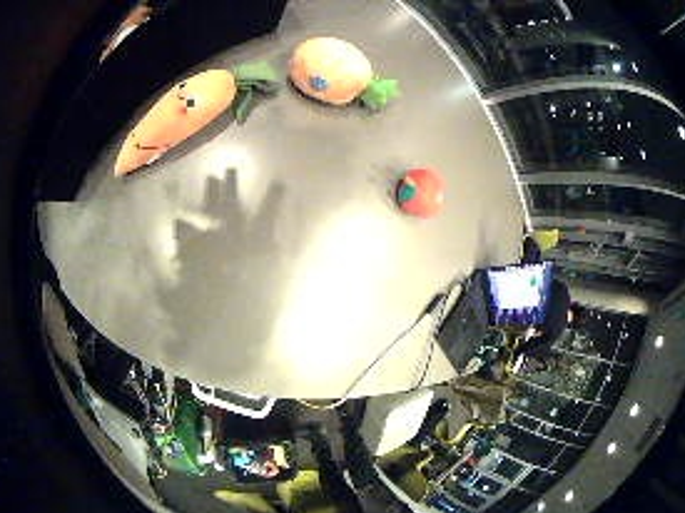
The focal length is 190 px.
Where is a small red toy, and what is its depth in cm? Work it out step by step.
Location: (419, 190)
Endpoints: (419, 170), (419, 215)
Span in pixels = 215 − 170 = 45 px
Actual span ≈ 6.8 cm
Distance from the camera = focal length × actual span ÷ span in pixels = 190 × 6.8 ÷ 45 = 28.7 cm
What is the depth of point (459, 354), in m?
0.529
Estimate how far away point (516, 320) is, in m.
0.580
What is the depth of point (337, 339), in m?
0.278
